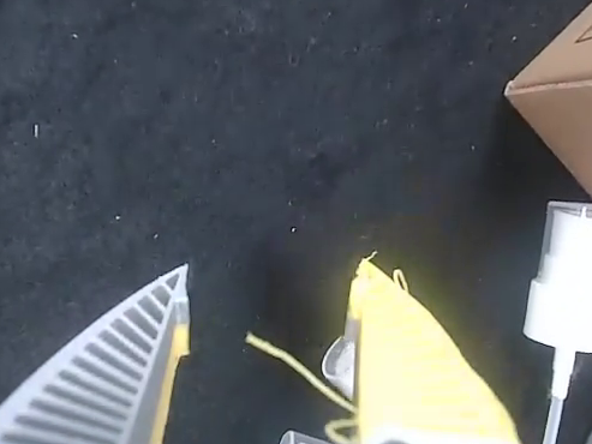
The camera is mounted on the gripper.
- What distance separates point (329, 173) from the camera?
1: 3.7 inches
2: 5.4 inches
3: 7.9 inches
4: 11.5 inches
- 3
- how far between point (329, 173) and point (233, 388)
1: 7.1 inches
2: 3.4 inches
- 2
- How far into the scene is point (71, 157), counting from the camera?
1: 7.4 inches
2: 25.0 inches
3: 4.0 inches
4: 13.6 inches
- 1
